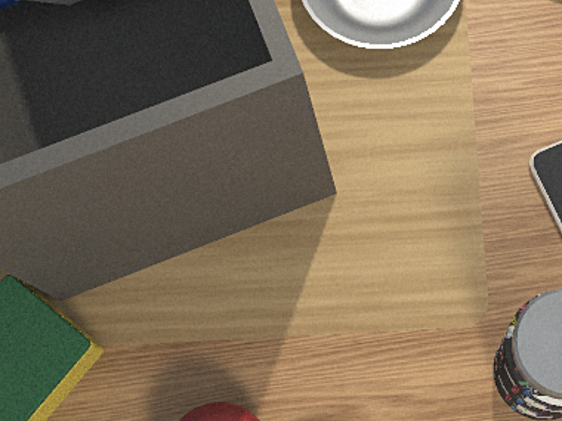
* **the spot at (21,245) distance from viewpoint:** 0.62 m.
* **distance camera to the spot at (490,296):** 0.71 m.
* **3D dist the spot at (490,296) to the spot at (150,86):** 0.28 m.
* **more remote of the spot at (8,65) and the spot at (194,151):** The spot at (8,65).
